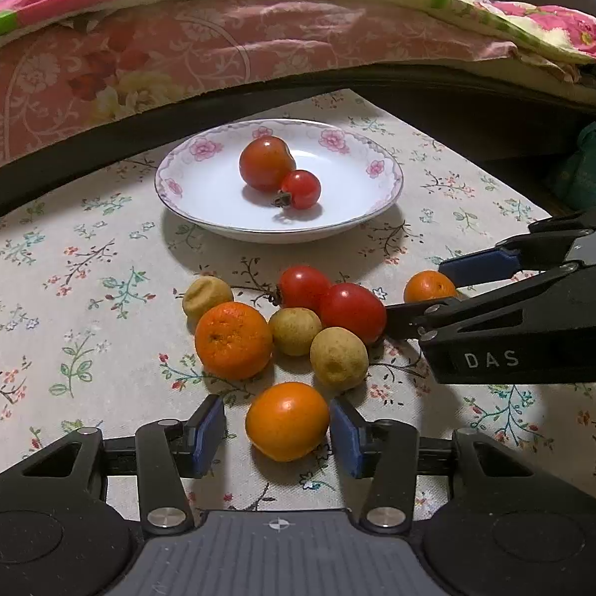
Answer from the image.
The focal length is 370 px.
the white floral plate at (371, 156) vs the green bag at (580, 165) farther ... The green bag.
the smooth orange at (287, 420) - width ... 3.3 centimetres.
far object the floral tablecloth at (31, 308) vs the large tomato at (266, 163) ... The large tomato.
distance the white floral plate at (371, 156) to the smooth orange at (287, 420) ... 23.7 centimetres.
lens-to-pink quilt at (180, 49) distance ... 27.8 centimetres.
